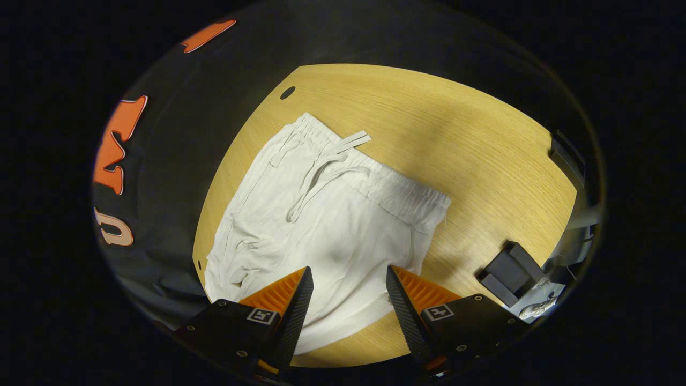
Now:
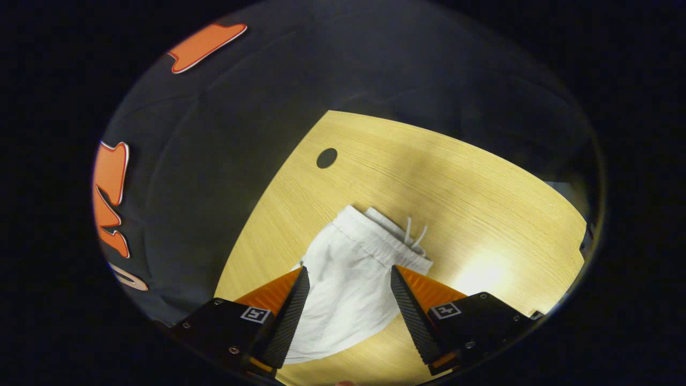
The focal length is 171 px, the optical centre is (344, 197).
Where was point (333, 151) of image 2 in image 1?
[293, 87]
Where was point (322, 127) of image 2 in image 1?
[292, 76]
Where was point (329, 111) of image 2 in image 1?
[299, 67]
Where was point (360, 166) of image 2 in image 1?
[308, 92]
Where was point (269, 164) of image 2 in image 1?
[248, 105]
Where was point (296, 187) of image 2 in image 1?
[264, 116]
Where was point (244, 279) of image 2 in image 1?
[216, 202]
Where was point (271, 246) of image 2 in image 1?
[239, 162]
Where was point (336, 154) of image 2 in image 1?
[294, 89]
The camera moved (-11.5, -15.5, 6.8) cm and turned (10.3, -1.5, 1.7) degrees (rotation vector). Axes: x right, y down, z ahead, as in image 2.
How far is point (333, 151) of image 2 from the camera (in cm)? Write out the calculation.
In image 1: (293, 87)
Lens distortion: too large to triangulate
Depth ≈ 36.7 cm
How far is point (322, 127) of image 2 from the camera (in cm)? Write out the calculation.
In image 1: (292, 76)
Lens distortion: too large to triangulate
Depth ≈ 43.1 cm
